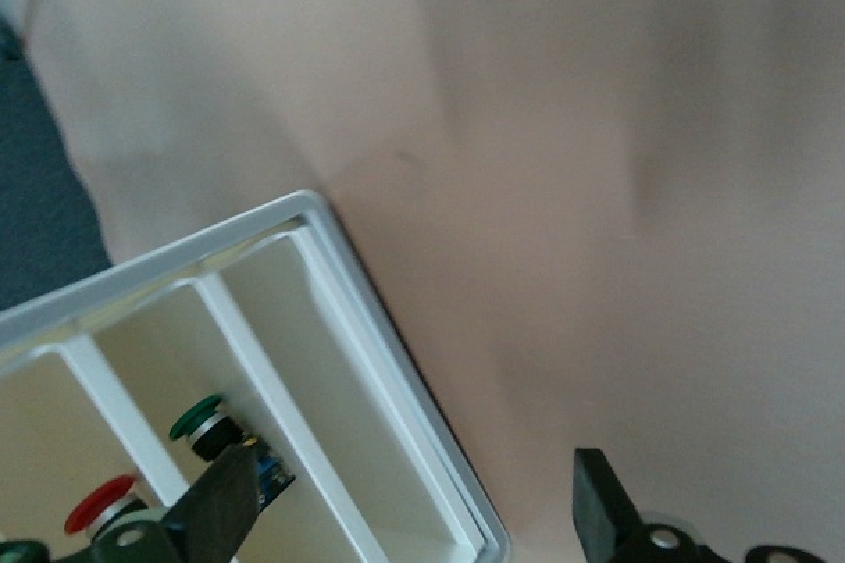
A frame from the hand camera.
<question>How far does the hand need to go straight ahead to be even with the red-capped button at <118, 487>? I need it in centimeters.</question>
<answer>12.8</answer>
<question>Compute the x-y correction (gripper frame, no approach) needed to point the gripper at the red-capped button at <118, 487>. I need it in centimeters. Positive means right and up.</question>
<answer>(-17.4, -6.8)</answer>
